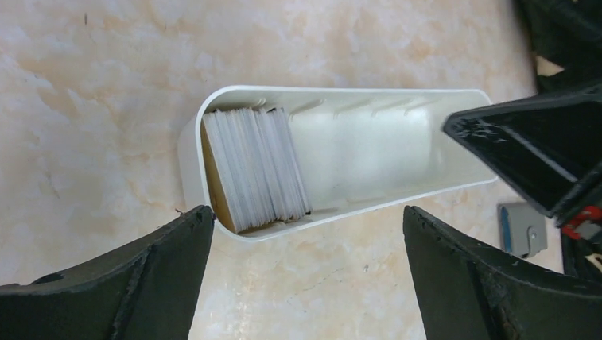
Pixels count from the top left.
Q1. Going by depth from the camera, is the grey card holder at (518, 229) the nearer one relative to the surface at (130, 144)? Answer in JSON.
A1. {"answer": false}

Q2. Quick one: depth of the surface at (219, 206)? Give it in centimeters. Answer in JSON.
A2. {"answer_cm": 24.3}

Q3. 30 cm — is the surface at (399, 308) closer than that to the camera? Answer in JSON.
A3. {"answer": false}

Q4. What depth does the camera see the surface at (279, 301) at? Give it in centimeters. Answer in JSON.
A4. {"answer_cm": 31.0}

